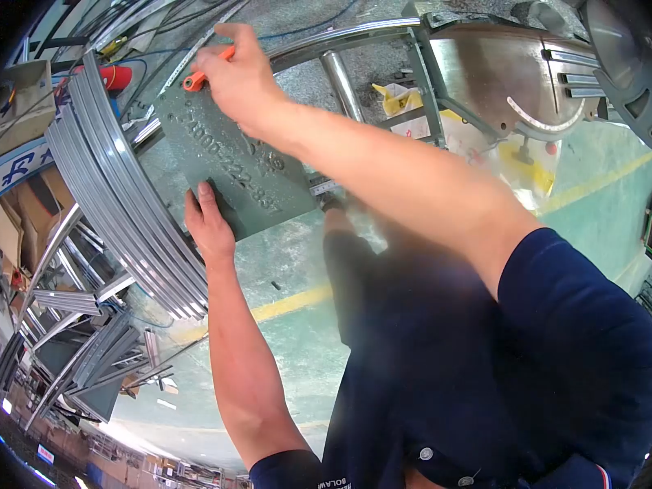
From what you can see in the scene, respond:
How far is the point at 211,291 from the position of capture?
345 millimetres

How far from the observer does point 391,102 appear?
358 millimetres

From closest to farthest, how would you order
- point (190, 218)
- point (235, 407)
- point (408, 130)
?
point (235, 407)
point (190, 218)
point (408, 130)

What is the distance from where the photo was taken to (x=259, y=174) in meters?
0.341

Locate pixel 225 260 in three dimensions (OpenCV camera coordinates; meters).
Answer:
(-0.153, 0.023, 0.361)

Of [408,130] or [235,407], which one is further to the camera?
[408,130]

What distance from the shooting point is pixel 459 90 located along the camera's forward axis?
33.6 cm

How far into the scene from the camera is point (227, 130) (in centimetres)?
30.3

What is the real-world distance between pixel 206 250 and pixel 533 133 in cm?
68.4

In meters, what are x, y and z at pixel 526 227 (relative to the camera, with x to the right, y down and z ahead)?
(0.190, -0.019, 0.183)

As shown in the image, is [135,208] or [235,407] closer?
[235,407]

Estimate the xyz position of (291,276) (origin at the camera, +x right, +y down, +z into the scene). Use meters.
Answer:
(-0.197, 0.181, 1.404)

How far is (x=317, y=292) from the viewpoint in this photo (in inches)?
61.11

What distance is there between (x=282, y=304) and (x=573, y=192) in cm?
244.1

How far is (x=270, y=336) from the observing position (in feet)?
5.304

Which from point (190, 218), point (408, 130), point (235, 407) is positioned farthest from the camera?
point (408, 130)

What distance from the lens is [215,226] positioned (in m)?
0.343

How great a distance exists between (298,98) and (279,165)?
0.794 metres

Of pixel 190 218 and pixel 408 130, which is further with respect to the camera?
pixel 408 130

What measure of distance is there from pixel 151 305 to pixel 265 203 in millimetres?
1662

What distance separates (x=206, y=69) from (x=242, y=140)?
5.33 inches

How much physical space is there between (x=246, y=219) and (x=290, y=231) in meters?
0.914

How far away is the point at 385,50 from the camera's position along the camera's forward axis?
322 mm
